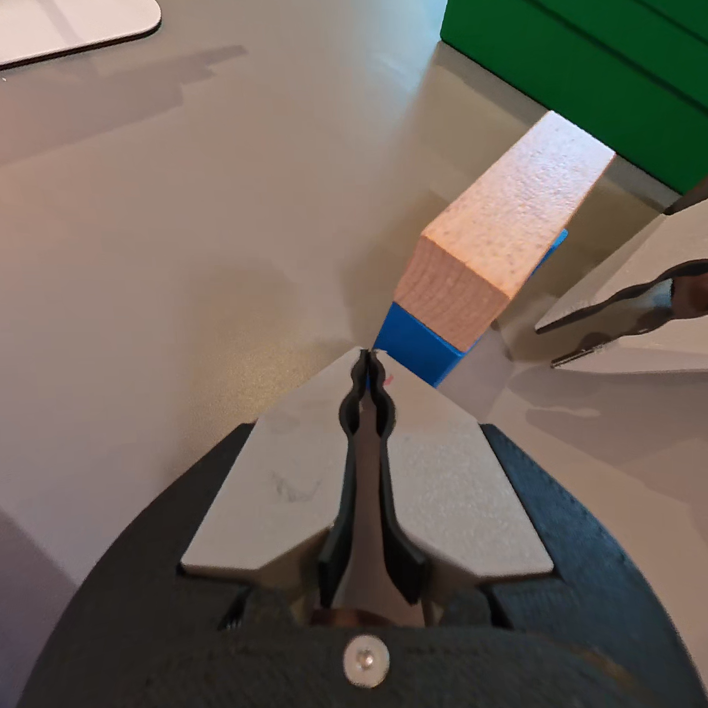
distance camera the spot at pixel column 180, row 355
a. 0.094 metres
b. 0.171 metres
b. 0.171 metres
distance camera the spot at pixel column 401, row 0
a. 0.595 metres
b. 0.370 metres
b. 0.370 metres
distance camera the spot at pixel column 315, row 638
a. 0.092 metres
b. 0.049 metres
b. 0.049 metres
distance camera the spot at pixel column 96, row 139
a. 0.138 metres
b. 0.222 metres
b. 0.222 metres
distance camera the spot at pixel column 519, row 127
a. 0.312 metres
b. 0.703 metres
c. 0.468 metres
a. 0.312 metres
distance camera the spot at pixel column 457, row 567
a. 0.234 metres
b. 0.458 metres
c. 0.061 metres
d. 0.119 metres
c. 0.061 metres
